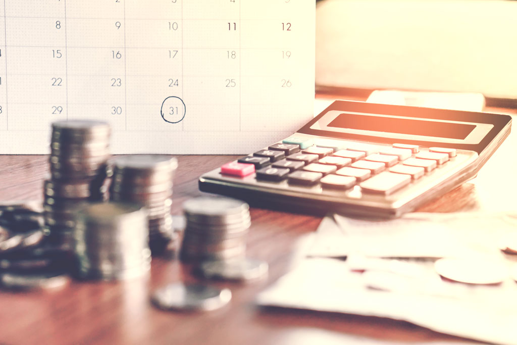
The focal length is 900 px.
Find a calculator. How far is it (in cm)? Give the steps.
Pixel: (364, 159)
Endpoints: (199, 186), (509, 131)
Span in pixels = sqrt((509 - 199)^2 + (186 - 131)^2) = 315 px
True span ≈ 14.7 cm
Depth = focal length * true span / span in pixels = 900 * 14.7 / 315 = 42.0 cm
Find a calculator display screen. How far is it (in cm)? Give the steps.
Pixel: (403, 126)
Endpoints: (332, 120), (471, 131)
Span in pixels = sqrt((471 - 332)^2 + (131 - 120)^2) = 139 px
True span ≈ 7.4 cm
Depth = focal length * true span / span in pixels = 900 * 7.4 / 139 = 47.9 cm
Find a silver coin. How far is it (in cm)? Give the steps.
Pixel: (190, 297)
Endpoints: (151, 297), (230, 297)
Span in pixels = 230 - 151 = 79 px
True span ≈ 2.7 cm
Depth = focal length * true span / span in pixels = 900 * 2.7 / 79 = 30.8 cm
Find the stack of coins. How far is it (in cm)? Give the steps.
Pixel: (75, 171)
Endpoints: (58, 236), (89, 120)
Span in pixels = sqrt((89 - 58)^2 + (236 - 120)^2) = 120 px
True span ≈ 4.6 cm
Depth = focal length * true span / span in pixels = 900 * 4.6 / 120 = 34.5 cm
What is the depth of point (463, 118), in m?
0.478
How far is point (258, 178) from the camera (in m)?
0.403
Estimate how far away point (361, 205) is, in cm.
37.4
